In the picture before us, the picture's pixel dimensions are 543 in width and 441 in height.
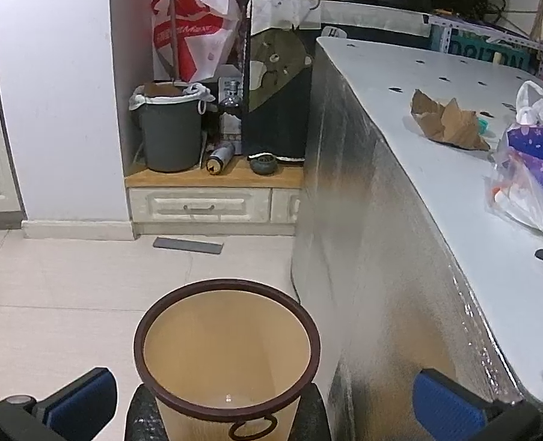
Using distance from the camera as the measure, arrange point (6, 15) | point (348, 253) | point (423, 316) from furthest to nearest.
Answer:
1. point (6, 15)
2. point (348, 253)
3. point (423, 316)

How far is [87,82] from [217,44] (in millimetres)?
459

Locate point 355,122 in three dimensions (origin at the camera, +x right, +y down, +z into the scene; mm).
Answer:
(137, -161, 715)

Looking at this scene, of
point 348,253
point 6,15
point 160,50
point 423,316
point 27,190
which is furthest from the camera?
point 160,50

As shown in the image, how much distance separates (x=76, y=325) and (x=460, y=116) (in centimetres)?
117.5

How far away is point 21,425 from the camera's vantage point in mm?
77

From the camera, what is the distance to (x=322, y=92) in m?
1.050

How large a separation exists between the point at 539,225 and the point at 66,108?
1395 mm

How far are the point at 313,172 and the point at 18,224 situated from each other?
4.086ft

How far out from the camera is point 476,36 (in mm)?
1287

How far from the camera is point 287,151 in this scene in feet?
5.160

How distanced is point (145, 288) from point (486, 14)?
67.75 inches

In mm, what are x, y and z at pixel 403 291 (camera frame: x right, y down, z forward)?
(143, 75, 469)

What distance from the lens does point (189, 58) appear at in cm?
153.2

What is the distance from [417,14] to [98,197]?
4.125ft

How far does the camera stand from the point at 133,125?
1.521 meters

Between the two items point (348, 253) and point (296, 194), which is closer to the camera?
point (348, 253)

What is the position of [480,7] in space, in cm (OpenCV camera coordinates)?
(87.5, -92.2, 159.7)

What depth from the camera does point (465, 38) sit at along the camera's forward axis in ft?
4.240

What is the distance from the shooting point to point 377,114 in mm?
640

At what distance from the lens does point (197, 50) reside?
4.942 feet

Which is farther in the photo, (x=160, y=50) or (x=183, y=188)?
(x=160, y=50)

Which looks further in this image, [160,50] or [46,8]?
[160,50]
